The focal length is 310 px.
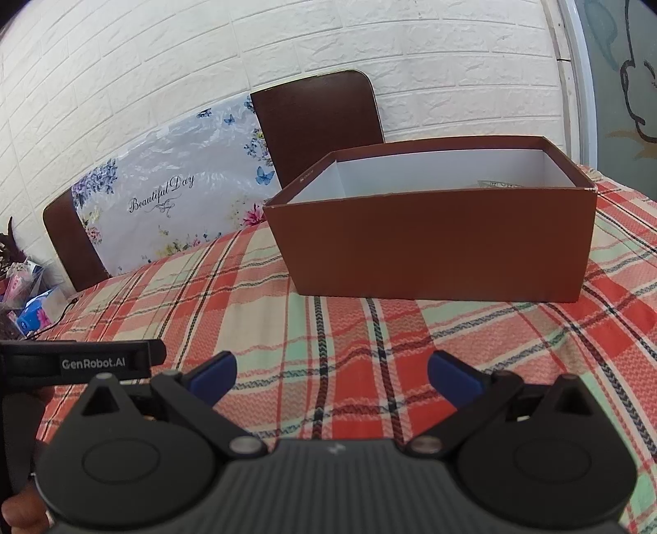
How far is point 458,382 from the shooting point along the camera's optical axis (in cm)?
10.1

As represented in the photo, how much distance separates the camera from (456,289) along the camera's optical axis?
0.782 feet

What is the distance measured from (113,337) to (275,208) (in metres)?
0.31

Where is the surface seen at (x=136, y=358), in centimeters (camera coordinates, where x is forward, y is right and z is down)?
(12.2, -9.6, 3.5)

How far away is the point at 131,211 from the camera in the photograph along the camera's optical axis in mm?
511

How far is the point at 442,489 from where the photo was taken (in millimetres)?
43

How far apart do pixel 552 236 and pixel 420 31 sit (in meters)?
0.48

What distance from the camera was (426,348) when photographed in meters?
0.21

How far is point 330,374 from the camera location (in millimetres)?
215

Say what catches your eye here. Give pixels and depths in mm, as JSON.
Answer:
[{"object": "brown box", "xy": [435, 251], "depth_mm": 221}]

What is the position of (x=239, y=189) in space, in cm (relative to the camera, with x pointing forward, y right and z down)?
(51.7, -17.4, -17.3)

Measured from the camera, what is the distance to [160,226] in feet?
1.76

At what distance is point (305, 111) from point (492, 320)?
0.44 metres

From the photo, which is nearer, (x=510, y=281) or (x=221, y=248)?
(x=510, y=281)

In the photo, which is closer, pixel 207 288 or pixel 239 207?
pixel 207 288

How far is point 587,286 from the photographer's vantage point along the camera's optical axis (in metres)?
0.20

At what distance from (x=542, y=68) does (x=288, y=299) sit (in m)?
0.69

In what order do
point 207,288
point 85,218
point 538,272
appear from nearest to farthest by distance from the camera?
1. point 538,272
2. point 207,288
3. point 85,218
